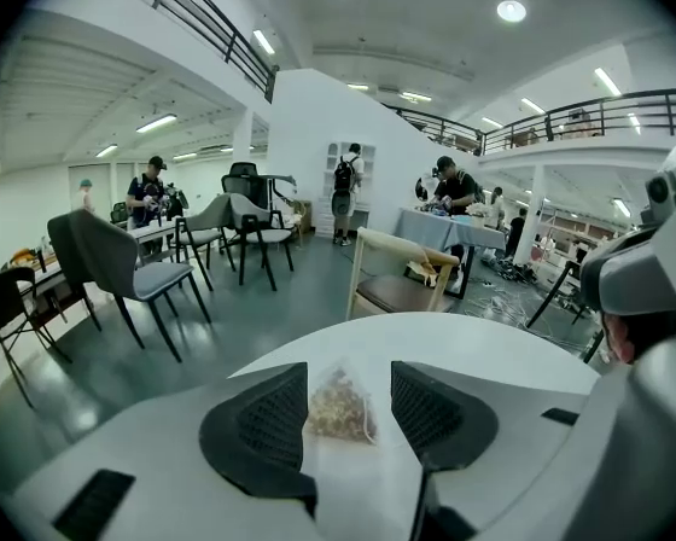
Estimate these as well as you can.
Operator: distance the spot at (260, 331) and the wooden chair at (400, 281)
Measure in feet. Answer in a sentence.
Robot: The real-world distance between the spot at (260, 331) and the wooden chair at (400, 281) is approximately 3.0 ft.
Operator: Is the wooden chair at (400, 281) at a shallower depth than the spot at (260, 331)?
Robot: yes
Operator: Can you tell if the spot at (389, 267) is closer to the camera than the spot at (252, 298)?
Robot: no
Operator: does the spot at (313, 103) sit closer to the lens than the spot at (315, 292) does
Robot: no
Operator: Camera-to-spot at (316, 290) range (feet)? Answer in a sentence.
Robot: Seen from the camera, the spot at (316, 290) lies at a depth of 5.5 ft.
